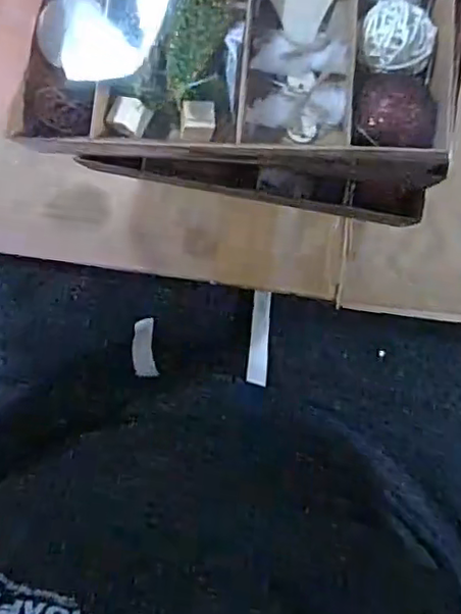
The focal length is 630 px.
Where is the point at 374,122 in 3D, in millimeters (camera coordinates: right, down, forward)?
(66, -85, 288)

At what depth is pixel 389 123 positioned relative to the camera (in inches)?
11.32

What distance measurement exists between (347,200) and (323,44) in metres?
0.095

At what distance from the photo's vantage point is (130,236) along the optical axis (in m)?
0.502

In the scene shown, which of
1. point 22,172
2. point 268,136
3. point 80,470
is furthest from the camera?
point 22,172

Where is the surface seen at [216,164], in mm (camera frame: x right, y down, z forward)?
(-8, -84, 363)

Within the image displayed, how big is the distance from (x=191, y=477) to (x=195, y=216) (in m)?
0.185

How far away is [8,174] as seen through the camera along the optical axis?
48.8 cm

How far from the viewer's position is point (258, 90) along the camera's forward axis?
0.308 metres

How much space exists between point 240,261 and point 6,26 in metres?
0.279

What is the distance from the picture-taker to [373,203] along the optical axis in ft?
1.210

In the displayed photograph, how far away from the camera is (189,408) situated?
1.562 feet

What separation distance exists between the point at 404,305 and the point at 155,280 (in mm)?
198

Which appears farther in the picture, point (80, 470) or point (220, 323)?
point (220, 323)

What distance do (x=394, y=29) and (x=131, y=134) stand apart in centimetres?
13.5

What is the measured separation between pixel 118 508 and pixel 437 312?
0.265m

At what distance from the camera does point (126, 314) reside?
51.5 centimetres

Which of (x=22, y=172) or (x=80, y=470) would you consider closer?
(x=80, y=470)

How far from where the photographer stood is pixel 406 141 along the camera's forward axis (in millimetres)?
291

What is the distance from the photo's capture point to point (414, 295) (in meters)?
0.502

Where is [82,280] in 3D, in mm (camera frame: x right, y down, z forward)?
(-127, -24, 537)

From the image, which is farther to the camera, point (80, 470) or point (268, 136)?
point (80, 470)

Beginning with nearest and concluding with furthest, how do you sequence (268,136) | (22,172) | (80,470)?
(268,136) → (80,470) → (22,172)
